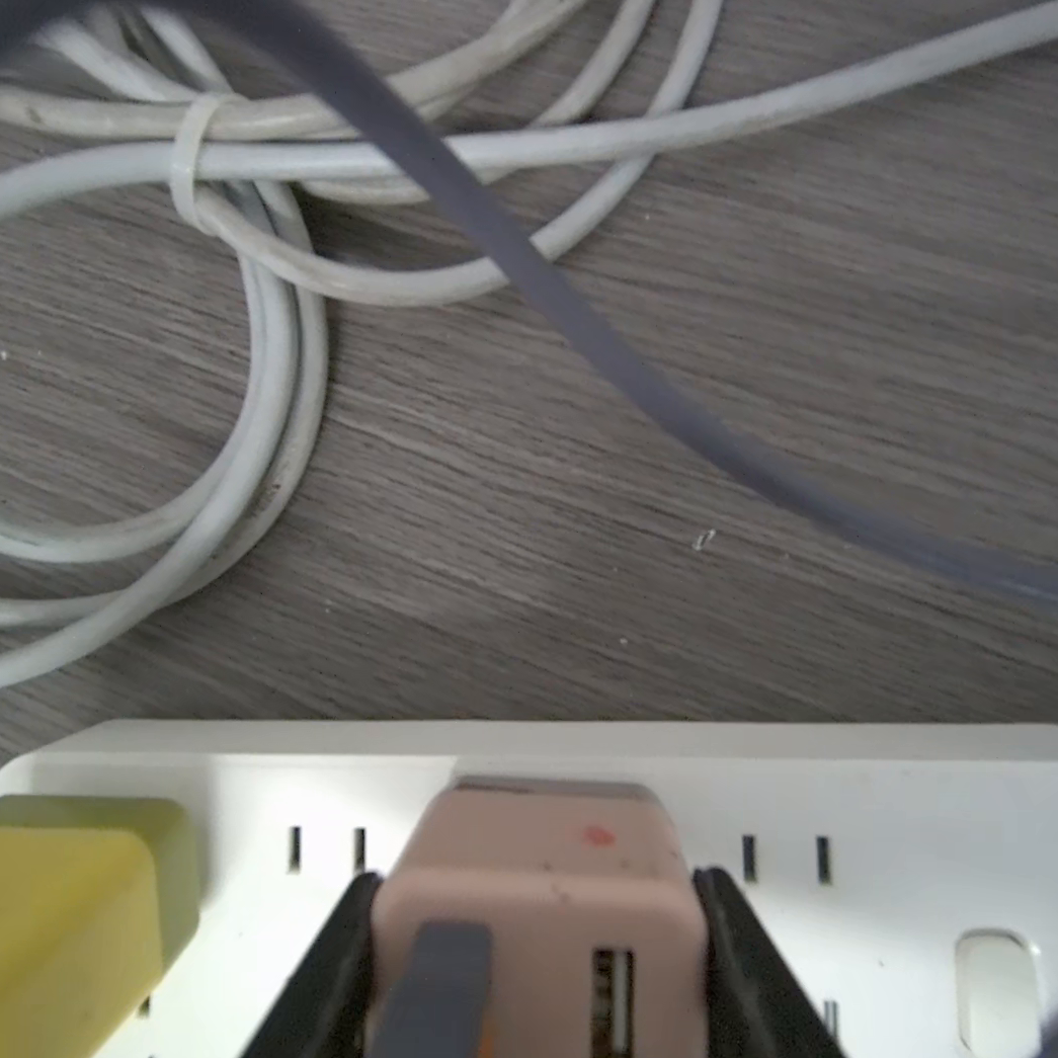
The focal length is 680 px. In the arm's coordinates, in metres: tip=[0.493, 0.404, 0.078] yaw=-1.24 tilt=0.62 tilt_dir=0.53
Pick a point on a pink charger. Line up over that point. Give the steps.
Pink charger: pixel (533, 882)
Going straight down, the gripper lands at: (550, 904)
Gap right in the picture: about 0.001 m
Gap up in the picture: about 0.009 m
Picture right, in the arm's axes = (cos(yaw), sin(yaw)) = (cos(-1.24), sin(-1.24)) = (0.325, -0.946)
Picture up, in the arm's axes = (-sin(yaw), cos(yaw)) = (0.946, 0.325)
Move = gap right * picture right + gap up * picture up = 0.001 * (0.325, -0.946) + 0.009 * (0.946, 0.325) = (0.009, 0.002) m
Target = tip + move = (0.493, 0.404) + (0.009, 0.002) = (0.502, 0.406) m
Length of the move = sqrt(0.009^2 + 0.002^2) = 0.009 m
Lined up before moving (within 0.02 m)? 0.009 < 0.02, so yes
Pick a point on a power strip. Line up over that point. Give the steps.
Power strip: pixel (922, 806)
Going straight down, the gripper lands at: (550, 904)
Gap right in the picture: about 0.061 m
Gap up in the picture: about 0.008 m
Picture right, in the arm's axes = (cos(yaw), sin(yaw)) = (cos(-1.24), sin(-1.24)) = (0.325, -0.946)
Picture up, in the arm's axes = (-sin(yaw), cos(yaw)) = (0.946, 0.325)
Move = gap right * picture right + gap up * picture up = 0.061 * (0.325, -0.946) + 0.008 * (0.946, 0.325) = (0.027, -0.055) m
Target = tip + move = (0.493, 0.404) + (0.027, -0.055) = (0.520, 0.349) m
Length of the move = sqrt(0.027^2 + (-0.055)^2) = 0.061 m
Lined up before moving (within 0.02 m)? 0.061 >= 0.02, so no
